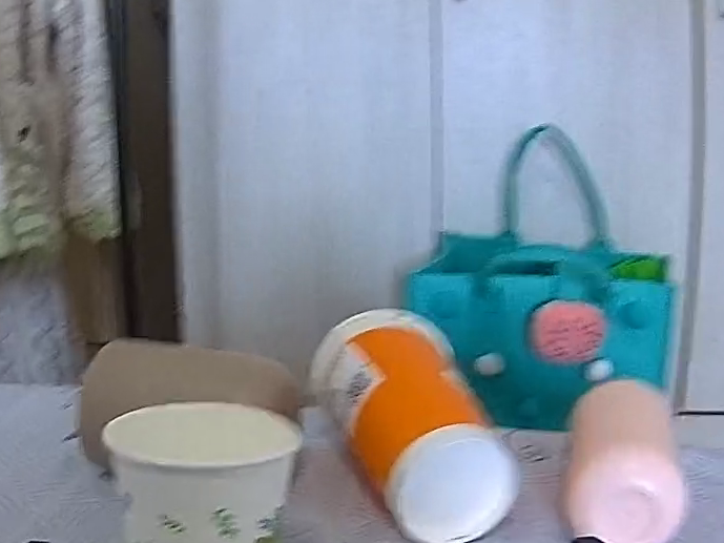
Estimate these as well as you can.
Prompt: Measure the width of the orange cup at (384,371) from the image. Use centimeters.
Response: It's about 6.6 centimeters across.

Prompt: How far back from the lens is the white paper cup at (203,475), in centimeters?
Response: The white paper cup at (203,475) sits about 26.1 centimeters away.

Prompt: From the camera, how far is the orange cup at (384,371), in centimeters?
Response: It's 40.3 centimeters away.

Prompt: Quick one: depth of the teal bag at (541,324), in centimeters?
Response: Depth: 78.5 centimeters.

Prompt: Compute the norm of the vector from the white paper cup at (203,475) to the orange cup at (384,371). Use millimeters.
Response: That's roughly 164 millimeters.

